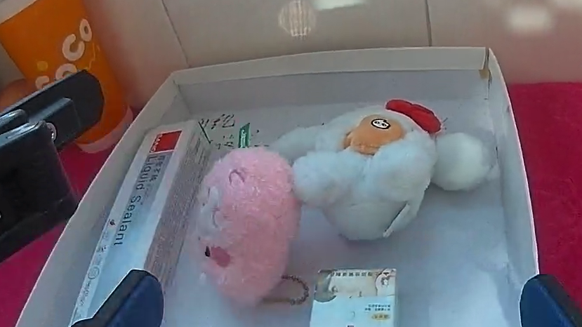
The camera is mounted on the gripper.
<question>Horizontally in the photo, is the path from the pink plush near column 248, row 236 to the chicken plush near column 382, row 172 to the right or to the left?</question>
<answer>Right.</answer>
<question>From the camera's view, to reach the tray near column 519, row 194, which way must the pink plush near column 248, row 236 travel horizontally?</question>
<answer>Right.</answer>
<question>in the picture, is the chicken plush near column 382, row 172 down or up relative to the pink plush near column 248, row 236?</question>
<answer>Up.</answer>
